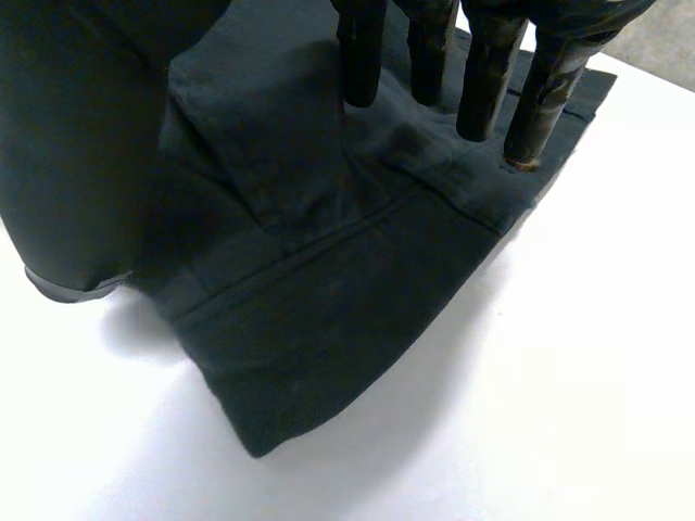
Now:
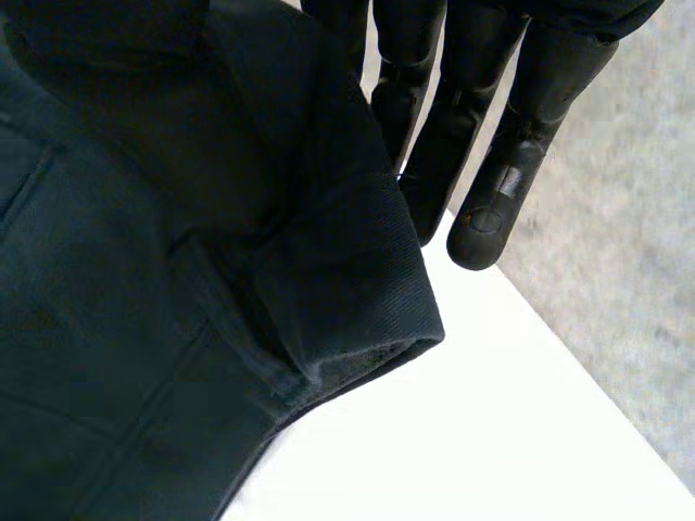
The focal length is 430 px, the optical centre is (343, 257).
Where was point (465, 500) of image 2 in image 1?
out of view
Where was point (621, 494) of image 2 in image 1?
out of view
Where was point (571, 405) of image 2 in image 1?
out of view
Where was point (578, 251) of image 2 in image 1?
out of view
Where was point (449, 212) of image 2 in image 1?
[681, 88]
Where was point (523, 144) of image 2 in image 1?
moved
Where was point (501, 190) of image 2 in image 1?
moved
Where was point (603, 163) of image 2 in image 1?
out of view
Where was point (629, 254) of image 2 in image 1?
out of view
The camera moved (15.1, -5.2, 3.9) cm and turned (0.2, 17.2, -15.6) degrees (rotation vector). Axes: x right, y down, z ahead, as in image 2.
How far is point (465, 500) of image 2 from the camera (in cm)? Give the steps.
Same point in image 1: out of view, so can't triangulate
Depth by eye ~ 28.9 cm
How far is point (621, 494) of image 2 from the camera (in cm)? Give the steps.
Same point in image 1: out of view, so can't triangulate
Depth by eye ~ 43.2 cm
